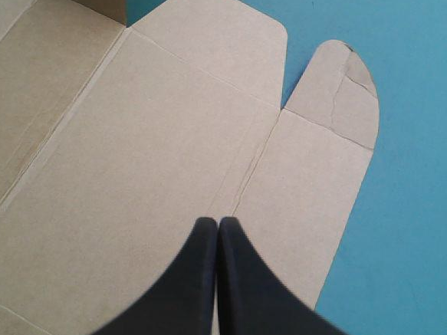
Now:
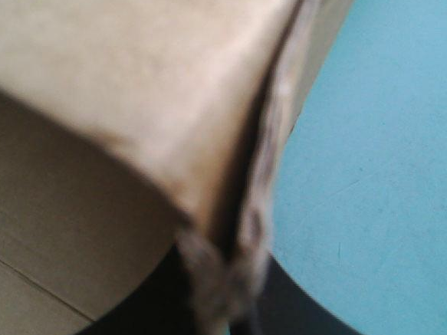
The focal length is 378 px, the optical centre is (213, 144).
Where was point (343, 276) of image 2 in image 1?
[221, 98]
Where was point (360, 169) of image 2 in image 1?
[224, 43]
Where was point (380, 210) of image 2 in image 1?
[237, 62]
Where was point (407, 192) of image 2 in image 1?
[250, 51]
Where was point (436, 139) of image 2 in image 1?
[263, 20]
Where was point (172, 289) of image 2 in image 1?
on the gripper
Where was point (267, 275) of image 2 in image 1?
on the gripper
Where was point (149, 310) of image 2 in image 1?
on the gripper
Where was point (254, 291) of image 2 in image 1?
on the gripper
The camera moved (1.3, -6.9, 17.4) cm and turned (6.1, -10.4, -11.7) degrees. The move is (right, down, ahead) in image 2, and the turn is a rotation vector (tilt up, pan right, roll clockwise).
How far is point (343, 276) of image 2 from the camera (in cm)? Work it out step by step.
Same point in image 1: (221, 98)
Lens distortion: small
With the camera's turn undone = (221, 98) rotated by (-6.1, 10.4, 11.7) degrees = (295, 147)
Disparity in y = 147 - 276 = -129 px
Pixels from centre = 147 - 144 = 3 px
Depth = (focal length × move down - pixels from centre × move ahead) / disparity = (378 × (-6.9) - 3 × 17.4) / (-129) = (-2608.2 - 52.2) / (-129) = -2660.4 / (-129) = 20.6 cm
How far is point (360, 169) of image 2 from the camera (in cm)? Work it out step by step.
Same point in image 1: (224, 43)
Lens distortion: small
With the camera's turn undone = (224, 43) rotated by (-6.1, 10.4, 11.7) degrees = (309, 94)
Disparity in y = 94 - 169 = -75 px
Pixels from centre = 94 - 144 = -50 px
Depth = (focal length × move down - pixels from centre × move ahead) / disparity = (378 × (-6.9) - (-50) × 17.4) / (-75) = (-2608.2 - (-870)) / (-75) = -1738.2 / (-75) = 23.2 cm
